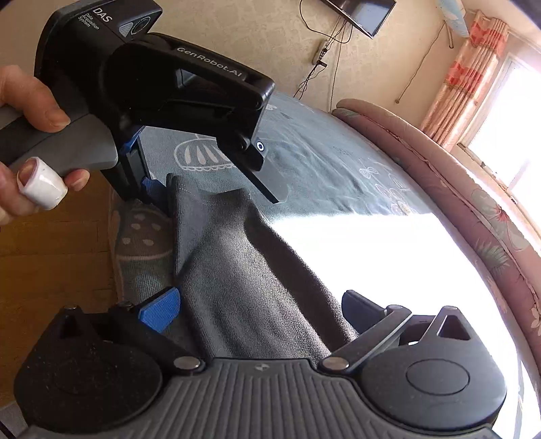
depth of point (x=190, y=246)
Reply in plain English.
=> The distance from the camera to point (x=190, y=246) is 20.8 centimetres.
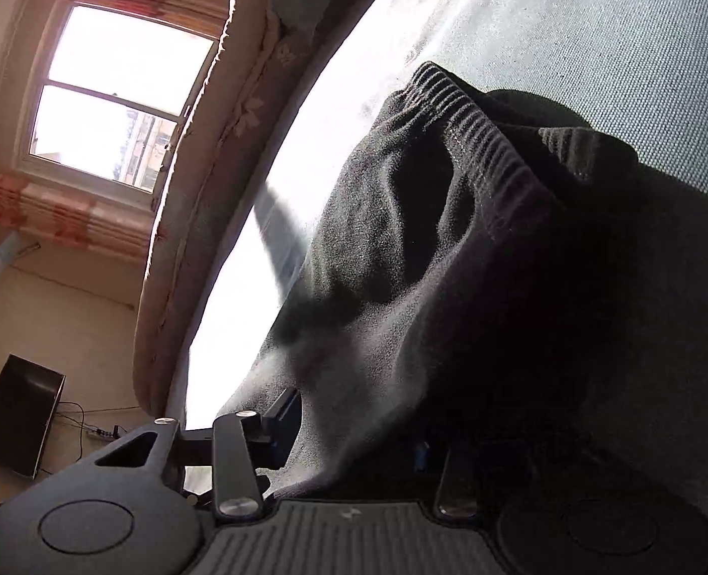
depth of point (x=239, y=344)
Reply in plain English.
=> The distance from the camera to point (x=239, y=344) is 46.4 centimetres.
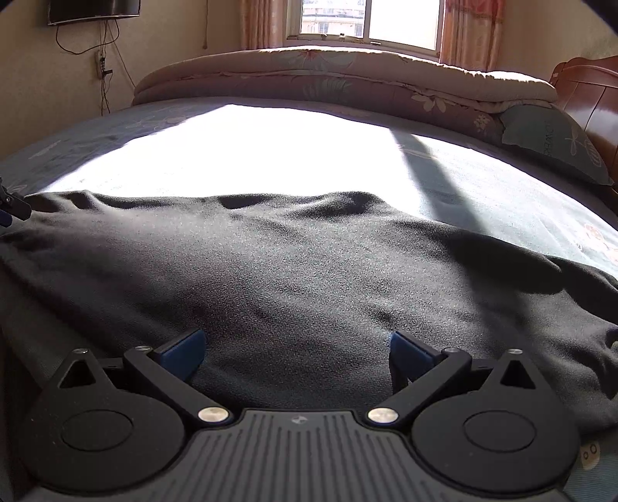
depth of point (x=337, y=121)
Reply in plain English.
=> The distance from the camera to point (x=337, y=121) is 60.8 centimetres.
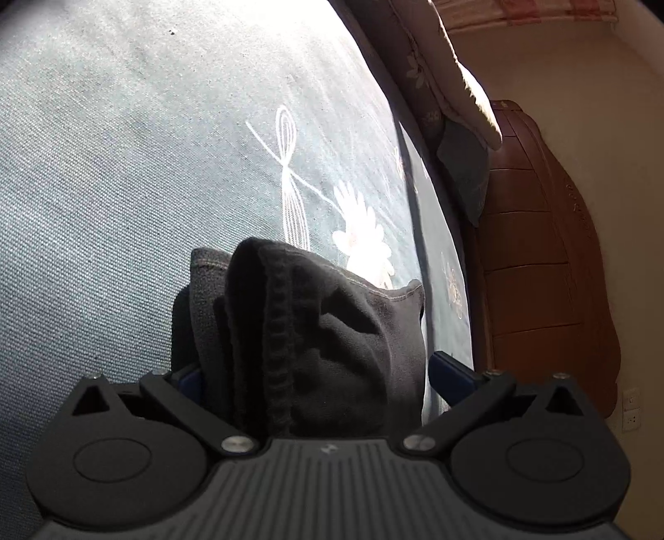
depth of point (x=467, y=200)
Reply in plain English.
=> The distance from the camera to point (x=467, y=200) is 108.1 centimetres.
